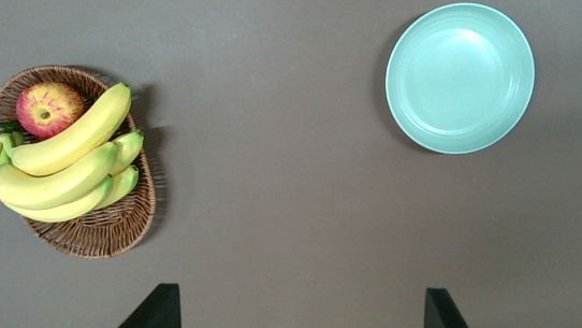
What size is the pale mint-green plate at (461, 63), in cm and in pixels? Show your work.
Physical size ≈ 19.8 cm
Opposite edges: (460, 3), (460, 153)
Apparent size = 153 - 3 = 150 px
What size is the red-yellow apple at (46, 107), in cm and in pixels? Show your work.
Physical size ≈ 7.4 cm
Opposite edges: (22, 125), (72, 89)
Apparent size = sqrt((72 - 22)^2 + (125 - 89)^2) = 62 px
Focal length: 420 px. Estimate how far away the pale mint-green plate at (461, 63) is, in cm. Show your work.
Depth = focal length * physical size / apparent size = 420 * 19.8 / 150 = 55.4 cm
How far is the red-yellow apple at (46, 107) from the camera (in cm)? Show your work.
Depth = focal length * physical size / apparent size = 420 * 7.4 / 62 = 50.1 cm
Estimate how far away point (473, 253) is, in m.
0.64
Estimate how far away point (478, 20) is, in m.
0.55
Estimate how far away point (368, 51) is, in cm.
56.8
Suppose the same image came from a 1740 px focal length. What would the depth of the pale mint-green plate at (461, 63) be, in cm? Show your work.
Depth = focal length * physical size / apparent size = 1740 * 19.8 / 150 = 229.7 cm
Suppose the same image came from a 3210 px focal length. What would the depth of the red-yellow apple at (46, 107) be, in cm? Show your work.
Depth = focal length * physical size / apparent size = 3210 * 7.4 / 62 = 383.1 cm
